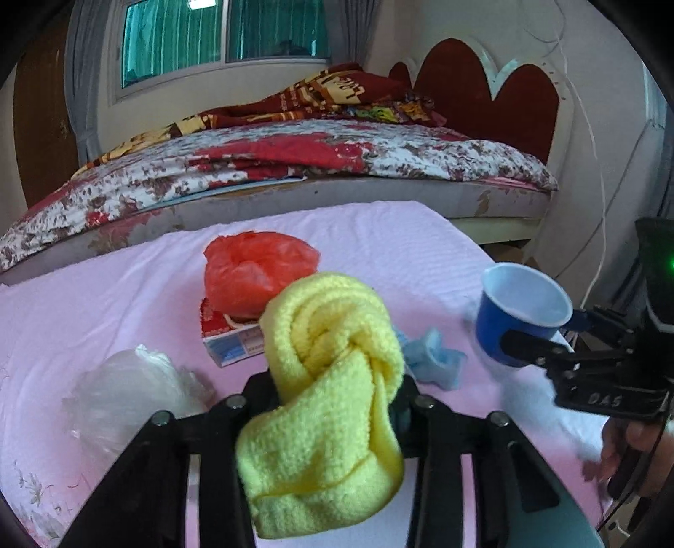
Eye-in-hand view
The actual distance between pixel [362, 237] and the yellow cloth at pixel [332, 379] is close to 27.6 centimeters.
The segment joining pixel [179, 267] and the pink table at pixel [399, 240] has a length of 28.6 centimeters.
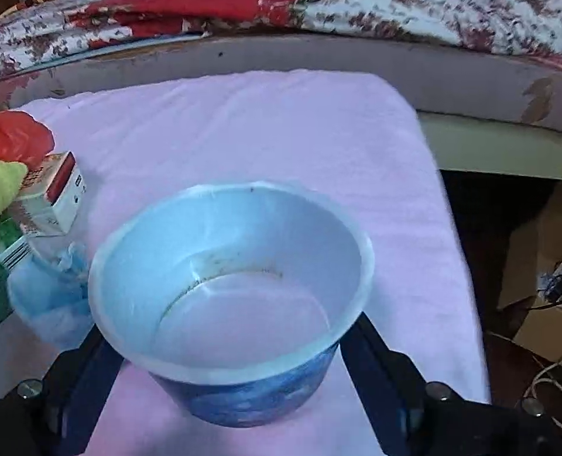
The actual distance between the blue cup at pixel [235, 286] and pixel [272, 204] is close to 3.6 centimeters.
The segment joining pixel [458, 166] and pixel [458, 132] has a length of 6.8 centimeters.
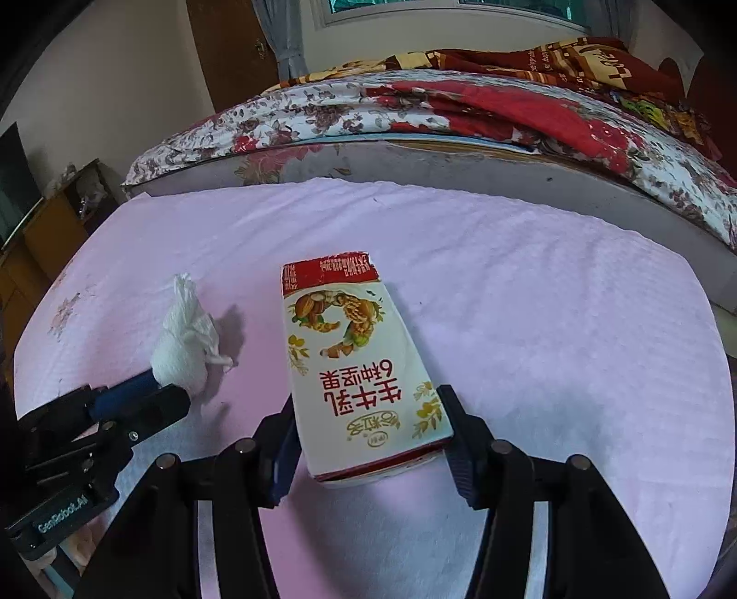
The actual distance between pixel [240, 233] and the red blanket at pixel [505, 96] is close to 33.7 centimeters.
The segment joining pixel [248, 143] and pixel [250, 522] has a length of 45.9 centimeters.
